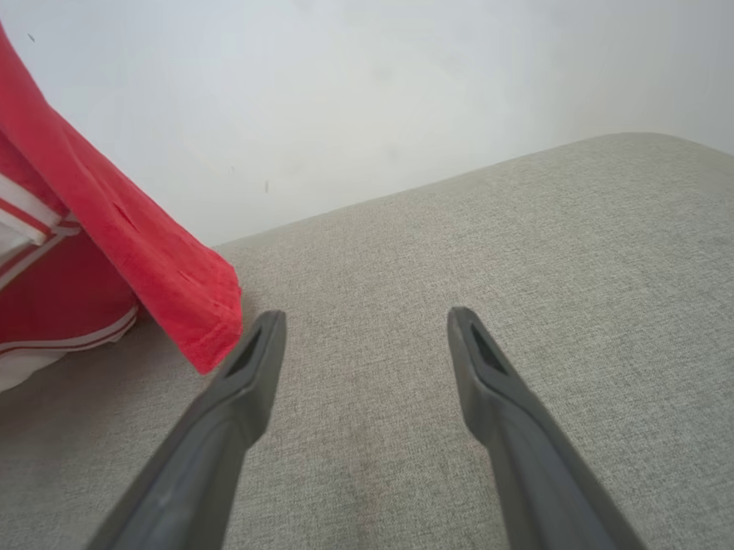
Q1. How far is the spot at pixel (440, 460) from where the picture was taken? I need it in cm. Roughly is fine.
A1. 16 centimetres

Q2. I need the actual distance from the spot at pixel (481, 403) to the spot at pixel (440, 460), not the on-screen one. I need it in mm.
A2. 93 millimetres

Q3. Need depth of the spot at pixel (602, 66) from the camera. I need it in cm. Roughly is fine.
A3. 48 centimetres

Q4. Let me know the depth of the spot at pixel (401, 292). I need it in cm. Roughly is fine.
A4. 25 centimetres

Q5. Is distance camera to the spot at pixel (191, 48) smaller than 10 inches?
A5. no

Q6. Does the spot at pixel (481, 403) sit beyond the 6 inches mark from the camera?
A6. no

